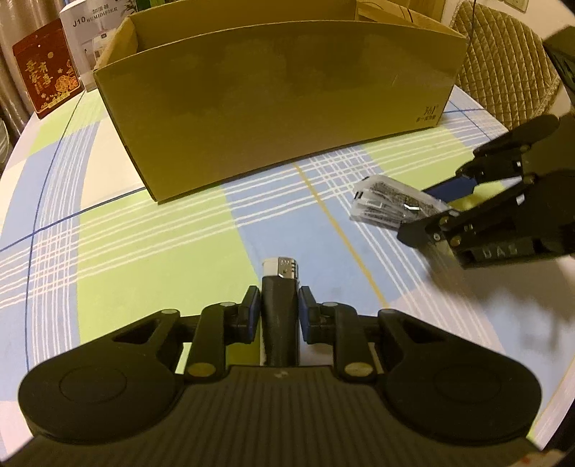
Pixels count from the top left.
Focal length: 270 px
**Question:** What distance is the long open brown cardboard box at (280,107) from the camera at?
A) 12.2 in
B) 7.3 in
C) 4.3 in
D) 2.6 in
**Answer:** B) 7.3 in

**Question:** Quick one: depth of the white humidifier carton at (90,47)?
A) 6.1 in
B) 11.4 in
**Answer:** B) 11.4 in

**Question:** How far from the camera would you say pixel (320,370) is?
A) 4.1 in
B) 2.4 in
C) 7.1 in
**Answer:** B) 2.4 in

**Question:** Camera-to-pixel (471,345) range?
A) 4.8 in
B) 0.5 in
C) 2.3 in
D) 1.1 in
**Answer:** C) 2.3 in

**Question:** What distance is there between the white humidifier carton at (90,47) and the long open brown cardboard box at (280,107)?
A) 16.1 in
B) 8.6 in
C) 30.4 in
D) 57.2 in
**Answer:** A) 16.1 in

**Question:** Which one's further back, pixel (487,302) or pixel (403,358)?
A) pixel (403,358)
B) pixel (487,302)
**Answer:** B) pixel (487,302)

